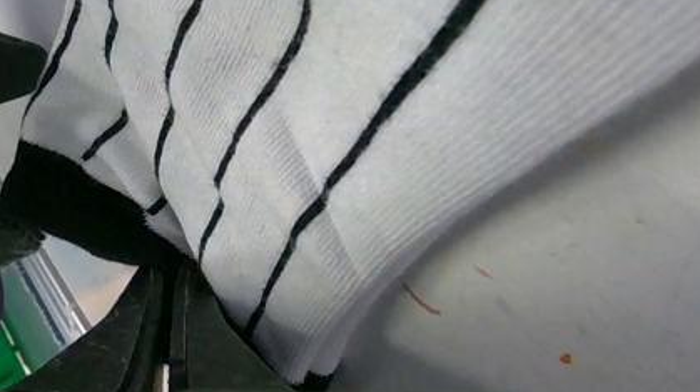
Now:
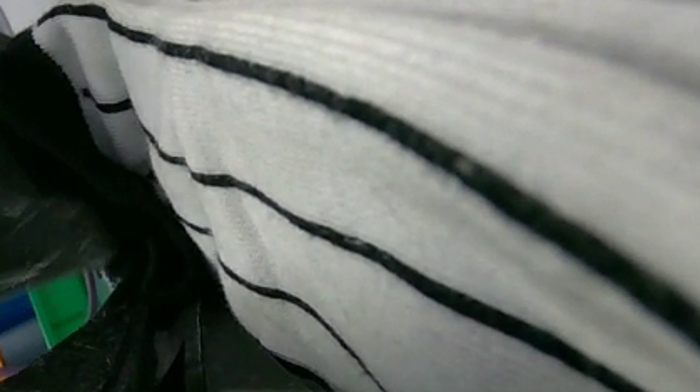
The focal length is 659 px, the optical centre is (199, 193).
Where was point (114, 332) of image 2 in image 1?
on the gripper
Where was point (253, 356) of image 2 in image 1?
on the gripper
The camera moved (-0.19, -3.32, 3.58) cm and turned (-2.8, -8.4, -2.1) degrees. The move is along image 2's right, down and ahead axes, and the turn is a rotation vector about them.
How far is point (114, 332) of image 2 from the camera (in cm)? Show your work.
Match in image 1: it moves with the camera, so can't triangulate
Depth by eye ≈ 9.8 cm
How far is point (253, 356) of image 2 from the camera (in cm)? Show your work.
Match in image 1: it moves with the camera, so can't triangulate
Depth by eye ≈ 8.9 cm
